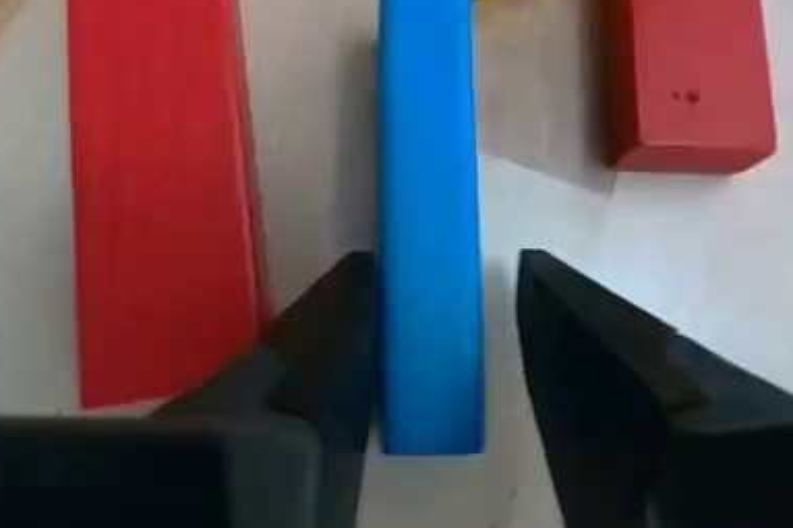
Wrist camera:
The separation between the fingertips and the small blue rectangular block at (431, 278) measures 0.6 in.
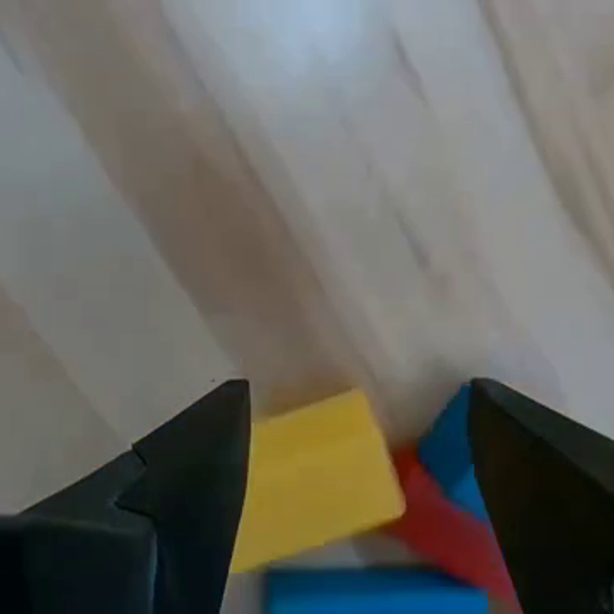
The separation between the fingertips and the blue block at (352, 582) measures 4.2 in.
